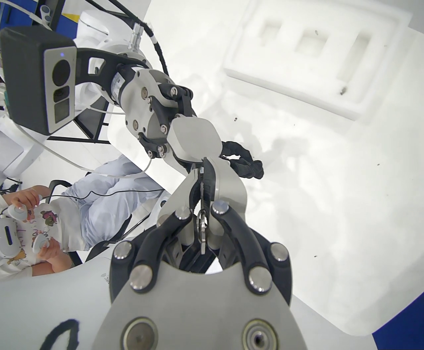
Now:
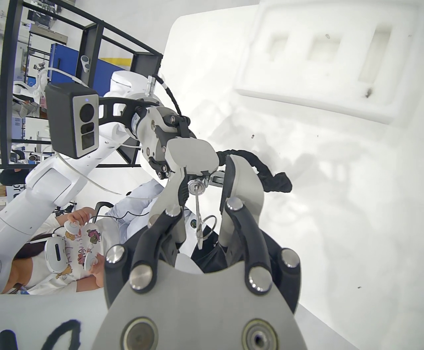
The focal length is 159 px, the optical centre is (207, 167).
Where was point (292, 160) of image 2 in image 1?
[269, 145]
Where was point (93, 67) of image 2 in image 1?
[54, 21]
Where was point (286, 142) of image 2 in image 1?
[266, 127]
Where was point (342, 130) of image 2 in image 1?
[315, 121]
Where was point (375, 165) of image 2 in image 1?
[338, 154]
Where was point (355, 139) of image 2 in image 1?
[325, 130]
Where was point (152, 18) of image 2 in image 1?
out of view
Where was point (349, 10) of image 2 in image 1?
[338, 11]
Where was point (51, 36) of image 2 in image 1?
out of view
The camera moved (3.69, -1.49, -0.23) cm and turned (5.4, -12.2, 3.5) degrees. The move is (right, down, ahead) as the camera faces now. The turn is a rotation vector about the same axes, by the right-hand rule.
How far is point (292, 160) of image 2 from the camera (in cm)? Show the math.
In image 1: (269, 145)
Lens distortion: small
Corrected for the turn = (269, 145) rotated by (-5.4, 12.2, -3.5) degrees = (310, 153)
Parallax in x = 310 - 292 = 18 px
Pixels from centre = 310 - 207 = 103 px
Depth = (focal length * move right - pixels from centre * move ahead) / parallax = (159 * 3.69 - 103 * (-0.23)) / 18 = (586.71 - (-23.69)) / 18 = 610.4 / 18 = 33.9 cm
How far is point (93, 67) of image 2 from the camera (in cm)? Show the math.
In image 1: (54, 21)
Lens distortion: too large to triangulate
Estimated depth: about 75.3 cm
